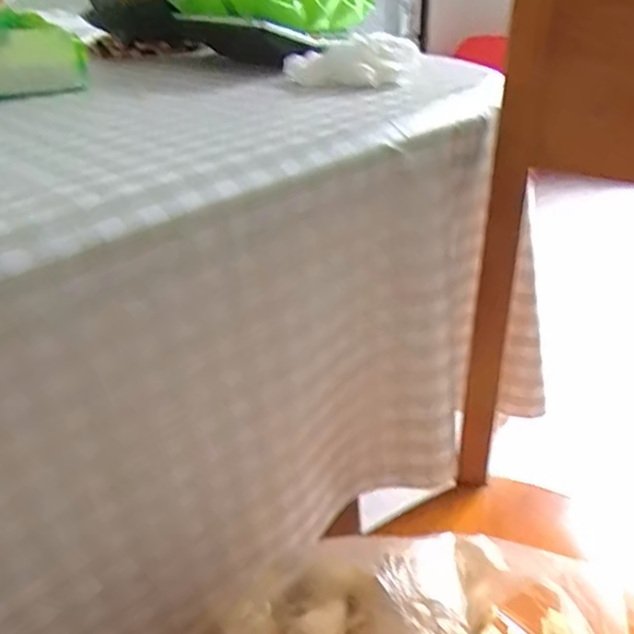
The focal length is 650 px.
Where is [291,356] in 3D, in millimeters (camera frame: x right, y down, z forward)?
(-16, 24, 402)

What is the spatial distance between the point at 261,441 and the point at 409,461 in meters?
0.161

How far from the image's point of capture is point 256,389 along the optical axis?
39.0cm

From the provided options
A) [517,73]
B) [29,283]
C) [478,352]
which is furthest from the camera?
[478,352]

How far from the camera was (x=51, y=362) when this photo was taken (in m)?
0.298

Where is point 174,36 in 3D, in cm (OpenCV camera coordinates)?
(-17.6, -34.7, 80.3)

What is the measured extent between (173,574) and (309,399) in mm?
136

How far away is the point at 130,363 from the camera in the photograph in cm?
32.4

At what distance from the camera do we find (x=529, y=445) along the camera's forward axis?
2.554 ft

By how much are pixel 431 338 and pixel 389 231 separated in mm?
102

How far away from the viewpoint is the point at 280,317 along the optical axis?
385 mm

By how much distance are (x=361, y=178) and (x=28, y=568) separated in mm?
285

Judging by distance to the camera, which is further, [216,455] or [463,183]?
[463,183]

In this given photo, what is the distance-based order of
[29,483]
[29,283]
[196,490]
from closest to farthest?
[29,283] → [29,483] → [196,490]

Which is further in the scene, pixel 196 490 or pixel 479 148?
pixel 479 148

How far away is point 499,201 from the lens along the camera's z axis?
48.5cm

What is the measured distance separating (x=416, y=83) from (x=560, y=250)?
29.2cm

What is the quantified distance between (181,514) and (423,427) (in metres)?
0.207

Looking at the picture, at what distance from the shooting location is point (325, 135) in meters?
0.420

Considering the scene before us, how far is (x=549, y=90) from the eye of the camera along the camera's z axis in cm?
46.0

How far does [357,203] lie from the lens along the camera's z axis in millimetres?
399

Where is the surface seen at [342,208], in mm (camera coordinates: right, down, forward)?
(15, -65, 392)

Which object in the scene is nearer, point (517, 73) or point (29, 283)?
point (29, 283)
